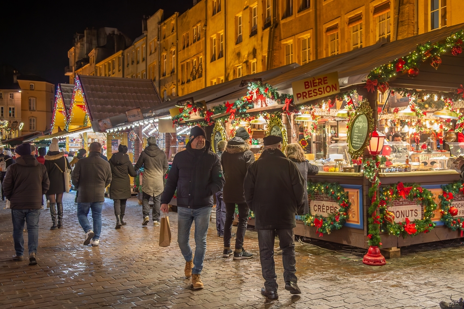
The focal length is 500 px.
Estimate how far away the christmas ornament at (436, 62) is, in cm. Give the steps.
Endpoints: (439, 56), (432, 66)
True size ≈ 19.0 cm
Size in pixels = √((439 - 432)² + (66 - 56)²) = 12 px
Depth = focal length · true size / size in pixels = 500 · 19.0 / 12 = 791.7 cm
